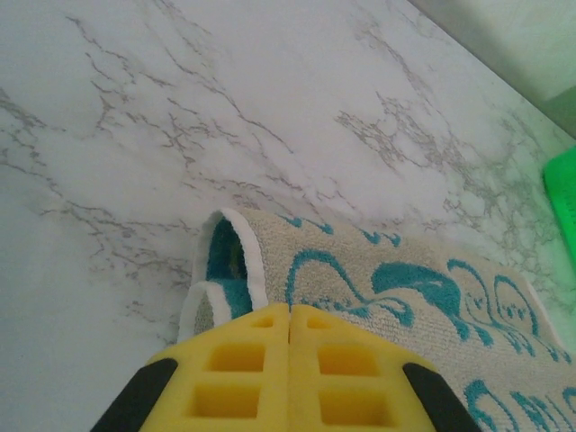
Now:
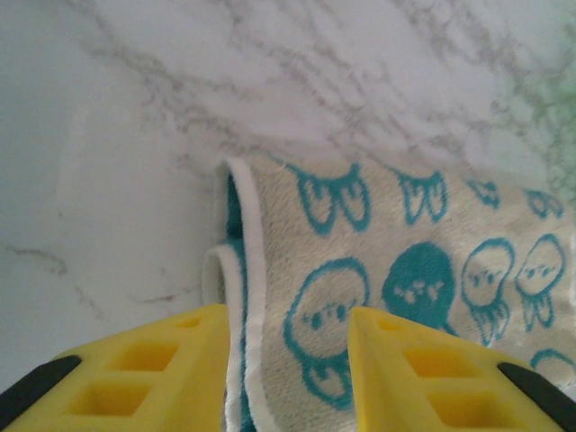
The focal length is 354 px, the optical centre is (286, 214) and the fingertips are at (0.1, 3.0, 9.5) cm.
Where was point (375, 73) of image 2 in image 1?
[328, 191]
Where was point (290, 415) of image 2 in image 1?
out of view
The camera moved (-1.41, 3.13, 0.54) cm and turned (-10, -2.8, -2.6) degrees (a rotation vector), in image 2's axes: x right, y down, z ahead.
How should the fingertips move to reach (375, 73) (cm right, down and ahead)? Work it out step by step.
Same point in image 1: (328, 191)
Lens distortion: small
Corrected for the turn = (328, 191) rotated by (10, 2.8, 2.6) degrees = (350, 130)
Disparity in y = 130 − 73 = 57 px
Pixels from centre = 130 − 214 = -84 px
Depth = (focal length × move down − pixels from centre × move ahead) ÷ disparity = (354 × 3.13 − (-84) × 0.54) ÷ 57 = (1108.02 − (-45.36)) ÷ 57 = 1153.38 ÷ 57 = 20.2 cm
Right of the camera = (x − centre x) × depth ÷ focal length = (375 − 286) × 20.2 ÷ 354 = 5.1 cm
Down from the camera = (y − centre y) × depth ÷ focal length = (73 − 214) × 20.2 ÷ 354 = -8.0 cm
From the fingertips = (right, down, depth) − fingertips = (5.1, -8.0, 20.2) − (0.1, 3.0, 9.5) = (5.0, -11.0, 10.7) cm
Is that point where the fingertips would close? no
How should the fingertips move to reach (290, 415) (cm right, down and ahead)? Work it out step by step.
Same point in image 1: out of view, so can't triangulate
Depth by eye ≈ 13.6 cm
Right of the camera = (x − centre x) × depth ÷ focal length = (290 − 286) × 13.6 ÷ 354 = 0.2 cm
Down from the camera = (y − centre y) × depth ÷ focal length = (415 − 214) × 13.6 ÷ 354 = 7.7 cm
From the fingertips = (right, down, depth) − fingertips = (0.2, 7.7, 13.6) − (0.1, 3.0, 9.5) = (0.1, 4.7, 4.1) cm
Is that point where the fingertips would close? no
